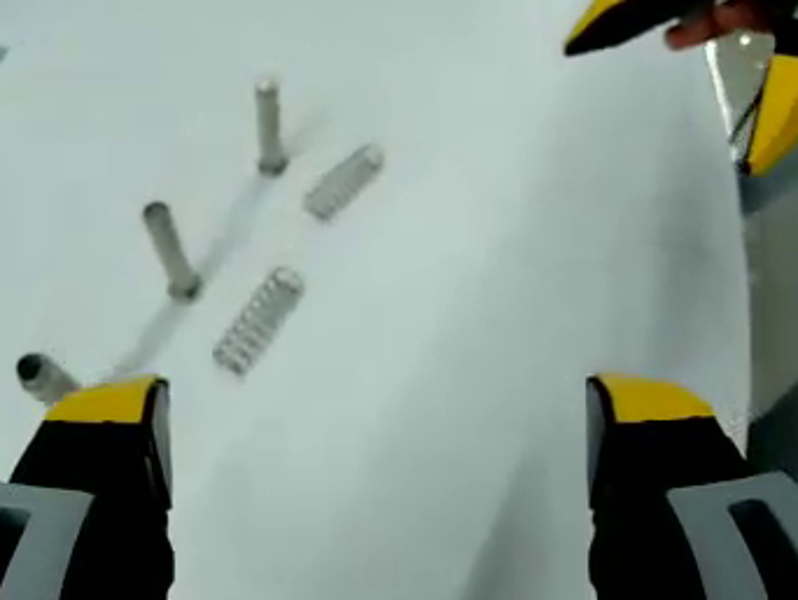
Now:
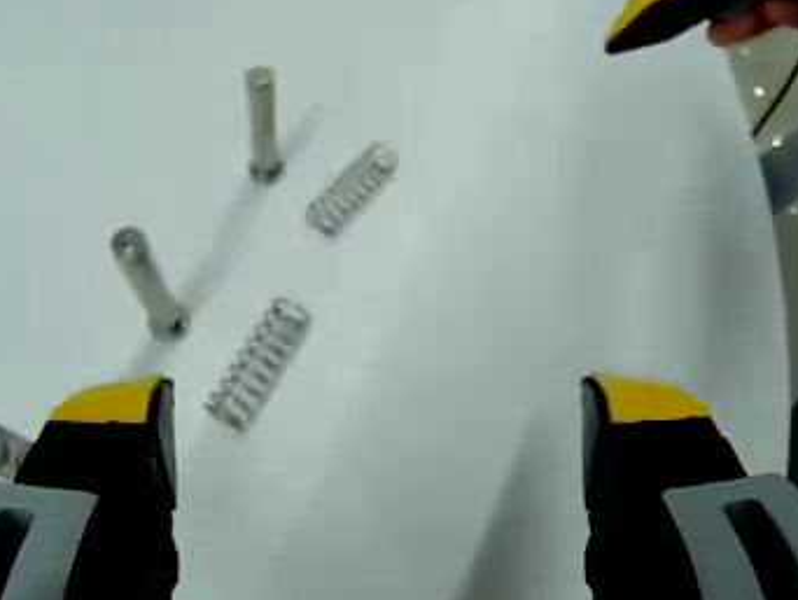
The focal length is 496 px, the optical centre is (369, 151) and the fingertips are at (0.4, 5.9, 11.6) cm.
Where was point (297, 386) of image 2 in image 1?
[291, 345]
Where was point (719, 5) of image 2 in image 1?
[673, 12]
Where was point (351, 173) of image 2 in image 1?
[344, 168]
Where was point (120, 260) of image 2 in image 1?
[148, 227]
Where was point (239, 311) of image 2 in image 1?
[244, 279]
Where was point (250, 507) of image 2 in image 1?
[249, 463]
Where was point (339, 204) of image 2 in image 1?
[333, 194]
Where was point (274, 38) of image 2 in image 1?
[282, 51]
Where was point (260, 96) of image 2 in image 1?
[266, 101]
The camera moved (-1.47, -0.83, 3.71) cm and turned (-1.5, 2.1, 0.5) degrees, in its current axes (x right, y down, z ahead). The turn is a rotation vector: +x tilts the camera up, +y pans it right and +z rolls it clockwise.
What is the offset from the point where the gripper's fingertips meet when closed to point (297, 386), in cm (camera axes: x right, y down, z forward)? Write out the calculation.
Same point in image 1: (291, 345)
Lens distortion: too large to triangulate
Depth ≈ 16.4 cm
Right of the camera ≈ -2.6 cm
Down from the camera ≈ 8.5 cm
Offset = (right, down, depth) - fingertips = (-2.6, 8.5, 16.4) - (0.4, 5.9, 11.6) = (-3.0, 2.6, 4.8) cm
Would closing now pinch that exact spot? no
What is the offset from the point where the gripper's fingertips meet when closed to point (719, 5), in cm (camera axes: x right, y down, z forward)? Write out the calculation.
Same point in image 1: (673, 12)
Lens distortion: too large to triangulate
Depth ≈ 18.1 cm
Right of the camera ≈ 16.3 cm
Down from the camera ≈ -6.8 cm
Offset = (right, down, depth) - fingertips = (16.3, -6.8, 18.1) - (0.4, 5.9, 11.6) = (15.9, -12.7, 6.5) cm
Would closing now pinch that exact spot? no
